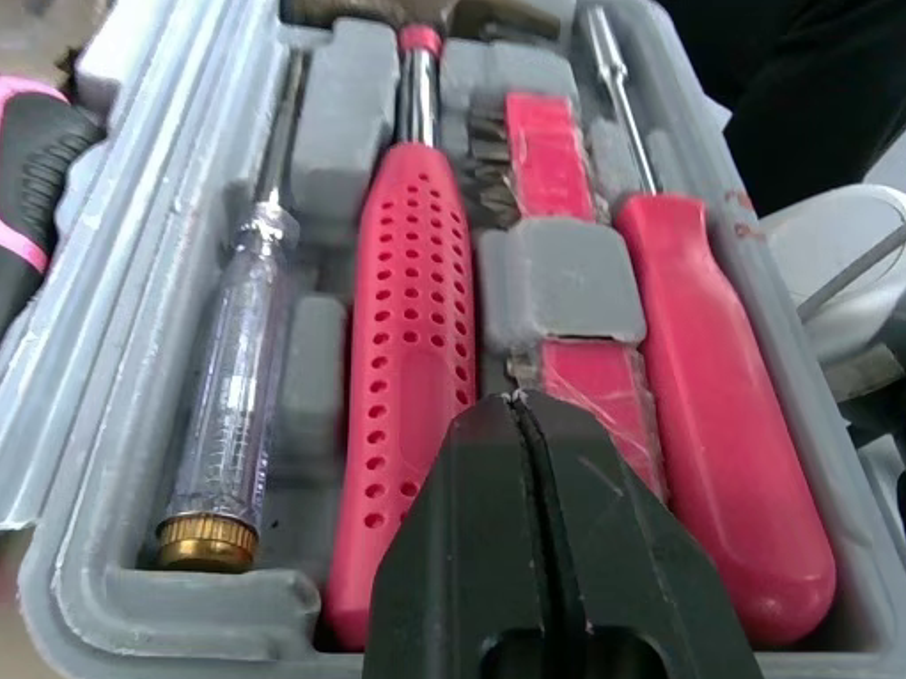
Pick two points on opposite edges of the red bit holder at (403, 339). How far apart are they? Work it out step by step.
True span ≈ 2.0 cm
Endpoints: (353, 335), (473, 346)
Span in pixels = √((473 - 353)² + (346 - 335)²) = 121 px
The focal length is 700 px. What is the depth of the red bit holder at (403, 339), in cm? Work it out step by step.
Depth = focal length × true span / span in pixels = 700 × 2.0 / 121 = 11.6 cm
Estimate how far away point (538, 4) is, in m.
0.186
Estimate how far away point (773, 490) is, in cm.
9.9
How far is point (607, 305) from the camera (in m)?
0.120
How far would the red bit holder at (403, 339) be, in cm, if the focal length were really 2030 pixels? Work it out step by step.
Depth = focal length × true span / span in pixels = 2030 × 2.0 / 121 = 33.6 cm
